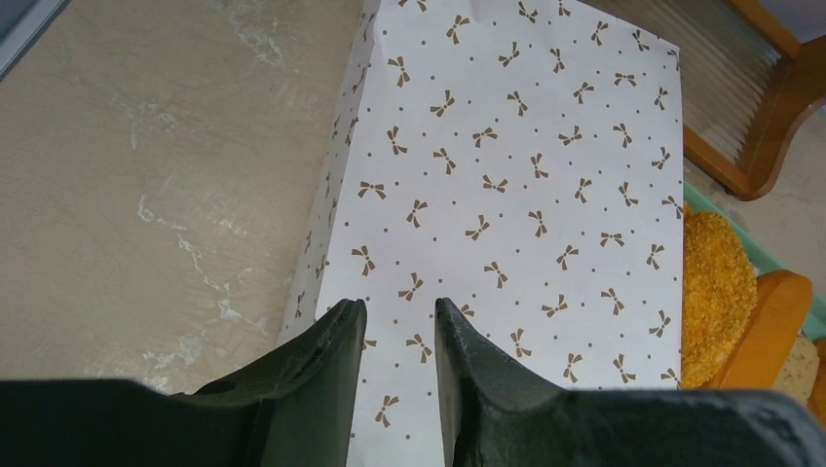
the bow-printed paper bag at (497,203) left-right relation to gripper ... right
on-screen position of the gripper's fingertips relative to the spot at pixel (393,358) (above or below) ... above
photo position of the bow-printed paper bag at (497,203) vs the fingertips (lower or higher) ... higher
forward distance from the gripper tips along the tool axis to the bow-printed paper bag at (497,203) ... 12.2 cm
